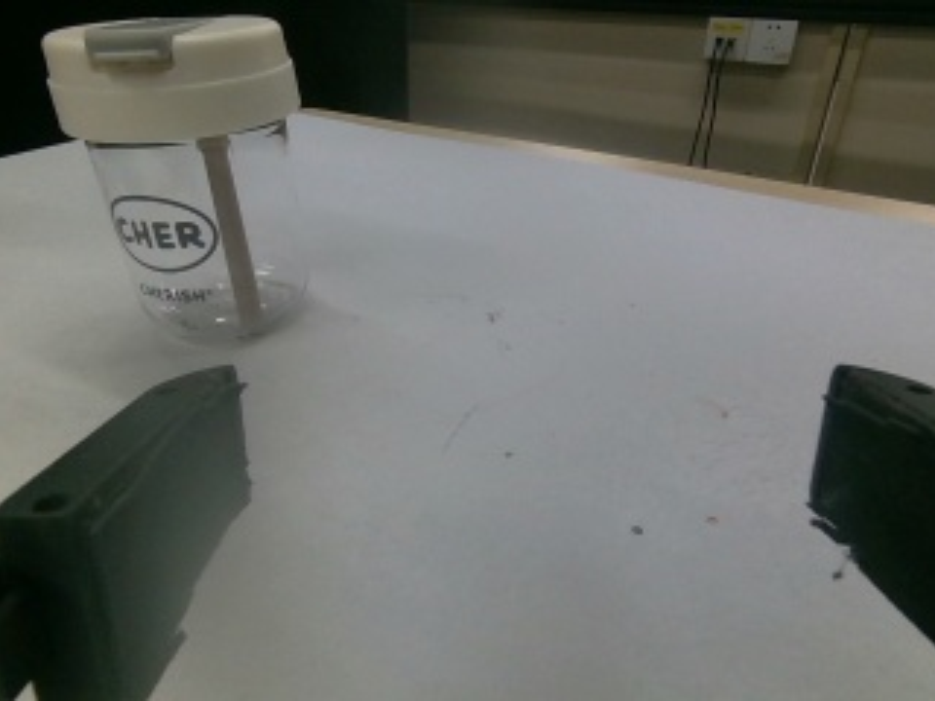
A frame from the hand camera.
Tell me how far into the scene the grey latch @ (130, 42) sits, measured from the camera. Answer: 19.2 centimeters
the label @ (165, 232), width Answer: 3.8 centimeters
For the log: distance between the label @ (165, 232) and the grey latch @ (130, 42)? Answer: 6.3 centimeters
